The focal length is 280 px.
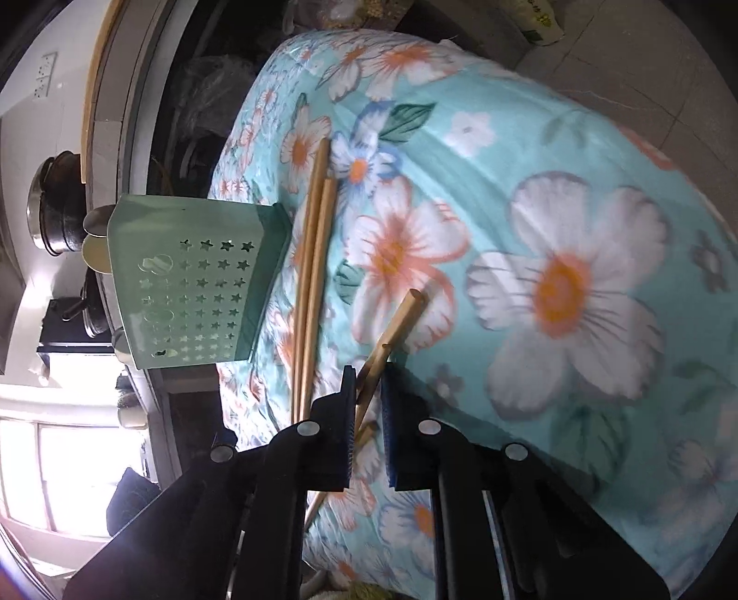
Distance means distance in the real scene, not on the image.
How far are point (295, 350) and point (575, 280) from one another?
16.9 centimetres

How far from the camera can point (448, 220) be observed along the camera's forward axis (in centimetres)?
9.3

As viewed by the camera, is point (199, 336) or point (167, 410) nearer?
point (199, 336)

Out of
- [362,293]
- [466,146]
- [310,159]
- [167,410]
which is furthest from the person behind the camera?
[167,410]

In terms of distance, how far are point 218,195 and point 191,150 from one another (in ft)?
1.688

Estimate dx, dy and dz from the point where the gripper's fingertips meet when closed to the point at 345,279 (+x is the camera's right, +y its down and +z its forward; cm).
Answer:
(-1.1, -5.0, 1.4)

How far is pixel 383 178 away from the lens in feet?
0.371

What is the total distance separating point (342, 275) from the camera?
0.145m

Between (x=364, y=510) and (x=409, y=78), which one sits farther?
(x=364, y=510)

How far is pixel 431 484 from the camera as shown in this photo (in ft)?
0.215

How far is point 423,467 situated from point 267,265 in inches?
7.78

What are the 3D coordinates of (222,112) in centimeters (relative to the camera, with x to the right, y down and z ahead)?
(-30.9, -41.7, 45.1)

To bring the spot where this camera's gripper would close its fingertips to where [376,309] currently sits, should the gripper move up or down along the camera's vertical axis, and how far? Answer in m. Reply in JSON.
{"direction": "up", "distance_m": 0.035}

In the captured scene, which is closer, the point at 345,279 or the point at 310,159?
the point at 345,279

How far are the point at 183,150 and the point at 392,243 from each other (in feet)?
2.923

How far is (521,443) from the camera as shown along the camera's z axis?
0.069 metres

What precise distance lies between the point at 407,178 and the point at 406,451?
9.6 centimetres

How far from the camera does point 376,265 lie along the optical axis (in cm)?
12.4

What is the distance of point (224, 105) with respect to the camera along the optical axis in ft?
1.417

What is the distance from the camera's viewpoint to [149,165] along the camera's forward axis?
35.9 cm

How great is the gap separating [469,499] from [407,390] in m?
0.062

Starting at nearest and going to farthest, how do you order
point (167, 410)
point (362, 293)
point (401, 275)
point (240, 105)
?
point (401, 275) < point (362, 293) < point (240, 105) < point (167, 410)

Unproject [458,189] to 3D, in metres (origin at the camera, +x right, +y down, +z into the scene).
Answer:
(0.032, -0.039, 0.088)

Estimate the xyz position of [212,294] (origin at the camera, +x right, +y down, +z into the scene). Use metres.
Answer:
(-0.130, -0.009, 0.216)

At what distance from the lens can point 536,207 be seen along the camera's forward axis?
0.225 feet

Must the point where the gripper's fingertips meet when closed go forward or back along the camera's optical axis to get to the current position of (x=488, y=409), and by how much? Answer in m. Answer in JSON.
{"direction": "back", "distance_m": 0.048}

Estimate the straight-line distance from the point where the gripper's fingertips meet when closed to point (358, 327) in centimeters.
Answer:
2.7
